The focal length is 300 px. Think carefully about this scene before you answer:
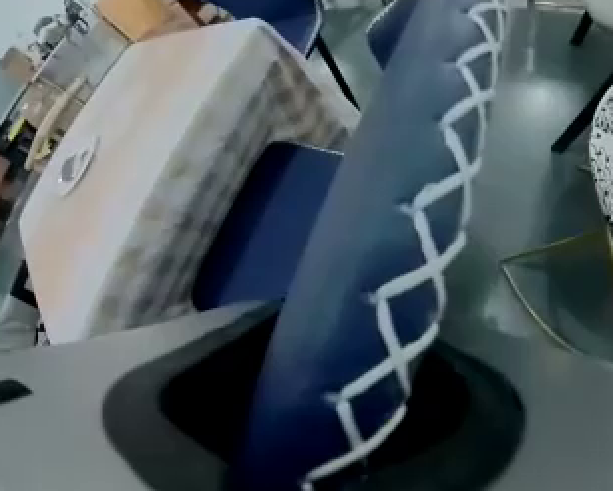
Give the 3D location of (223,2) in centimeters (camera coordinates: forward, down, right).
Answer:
(71.4, -73.4, -27.4)

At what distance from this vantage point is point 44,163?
854mm

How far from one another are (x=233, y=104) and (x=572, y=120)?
94.5cm

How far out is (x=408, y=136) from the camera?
0.060m

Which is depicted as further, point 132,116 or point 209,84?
point 132,116

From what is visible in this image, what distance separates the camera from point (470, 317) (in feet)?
2.377

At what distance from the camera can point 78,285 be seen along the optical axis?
40.3 centimetres

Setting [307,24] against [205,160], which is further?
[307,24]

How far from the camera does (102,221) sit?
16.51 inches

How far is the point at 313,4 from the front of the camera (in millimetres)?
629

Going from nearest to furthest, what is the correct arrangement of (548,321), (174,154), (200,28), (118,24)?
(174,154), (200,28), (548,321), (118,24)

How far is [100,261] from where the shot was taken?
0.392 meters

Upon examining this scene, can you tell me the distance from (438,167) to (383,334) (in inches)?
1.48

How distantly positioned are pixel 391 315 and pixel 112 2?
4630 mm

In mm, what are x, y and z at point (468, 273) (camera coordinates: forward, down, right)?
(749, 89, 420)

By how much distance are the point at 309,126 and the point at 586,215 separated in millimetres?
748

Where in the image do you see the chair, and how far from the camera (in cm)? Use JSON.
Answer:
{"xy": [395, 163], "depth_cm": 6.2}

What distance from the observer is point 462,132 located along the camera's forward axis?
0.190ft
